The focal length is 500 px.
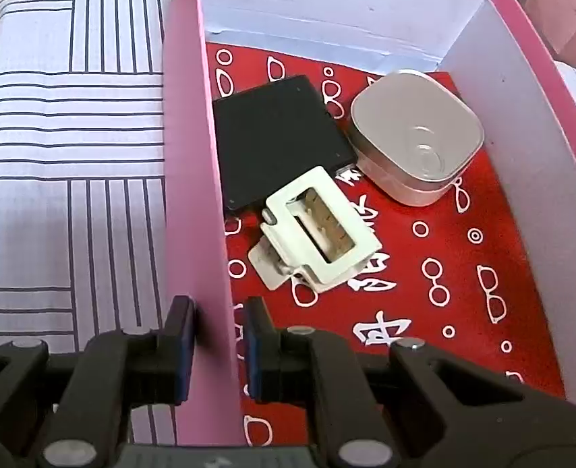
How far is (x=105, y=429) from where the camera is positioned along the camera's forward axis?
6.3 centimetres

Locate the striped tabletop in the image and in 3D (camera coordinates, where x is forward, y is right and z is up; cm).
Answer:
[59, 152], at (25.2, -12.3, 4.4)

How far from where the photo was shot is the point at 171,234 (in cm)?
22.7

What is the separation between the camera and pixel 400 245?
0.900ft

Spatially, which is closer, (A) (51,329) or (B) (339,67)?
(A) (51,329)

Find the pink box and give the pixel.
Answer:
(197,179)

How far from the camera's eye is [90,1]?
30.5 centimetres

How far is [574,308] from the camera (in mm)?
245

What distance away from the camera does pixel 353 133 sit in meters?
0.278

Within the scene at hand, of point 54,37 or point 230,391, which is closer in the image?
point 230,391

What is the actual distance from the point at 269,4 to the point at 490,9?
0.148 meters

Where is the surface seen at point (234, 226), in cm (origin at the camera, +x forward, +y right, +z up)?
(24.9, -2.6, 0.4)

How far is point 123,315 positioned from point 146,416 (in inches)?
2.01

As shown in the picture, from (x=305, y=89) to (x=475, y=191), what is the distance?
4.80 inches

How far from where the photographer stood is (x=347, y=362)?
0.089 m

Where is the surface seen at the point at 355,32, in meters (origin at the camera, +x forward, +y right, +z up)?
(0.308, 0.046, 0.129)

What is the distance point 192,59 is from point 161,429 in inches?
6.07

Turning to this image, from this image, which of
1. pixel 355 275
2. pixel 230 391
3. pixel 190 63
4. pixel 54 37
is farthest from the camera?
pixel 54 37

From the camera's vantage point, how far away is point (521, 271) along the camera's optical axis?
279 mm
